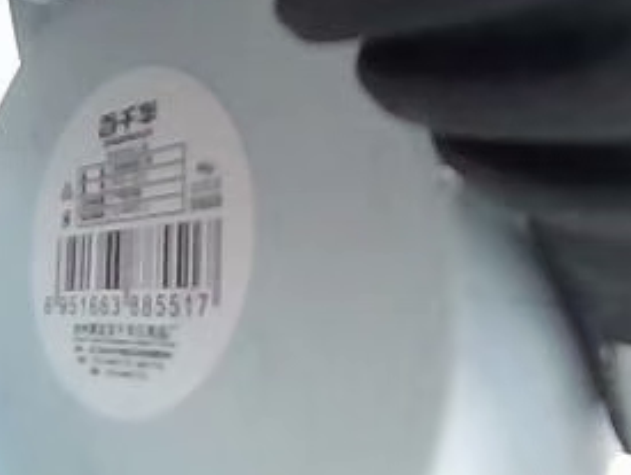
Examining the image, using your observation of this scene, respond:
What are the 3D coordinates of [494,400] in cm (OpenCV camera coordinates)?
(1.7, 1.5, 7.1)

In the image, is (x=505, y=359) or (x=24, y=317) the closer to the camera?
(x=505, y=359)

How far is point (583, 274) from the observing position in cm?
7.2

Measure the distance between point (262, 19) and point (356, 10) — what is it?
18 mm

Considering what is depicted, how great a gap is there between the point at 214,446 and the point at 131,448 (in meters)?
0.013

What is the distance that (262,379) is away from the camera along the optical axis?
7.5 cm

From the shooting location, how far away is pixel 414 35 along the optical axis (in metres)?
0.061

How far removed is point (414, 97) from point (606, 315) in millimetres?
31

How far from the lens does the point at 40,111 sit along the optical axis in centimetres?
9.8

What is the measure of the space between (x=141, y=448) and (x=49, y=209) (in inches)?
1.42

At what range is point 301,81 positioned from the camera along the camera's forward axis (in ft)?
0.238

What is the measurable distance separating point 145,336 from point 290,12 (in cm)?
4.3

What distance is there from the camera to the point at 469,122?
0.206 feet

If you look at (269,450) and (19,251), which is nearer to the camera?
(269,450)

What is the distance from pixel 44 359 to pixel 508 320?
0.061 meters

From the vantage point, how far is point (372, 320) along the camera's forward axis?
0.229ft

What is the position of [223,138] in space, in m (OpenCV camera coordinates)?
(-0.011, -0.012, 0.079)

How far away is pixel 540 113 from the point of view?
6.0 centimetres

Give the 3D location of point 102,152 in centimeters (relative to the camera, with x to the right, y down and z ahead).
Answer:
(-2.9, -1.2, 9.0)

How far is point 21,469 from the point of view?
9.5cm
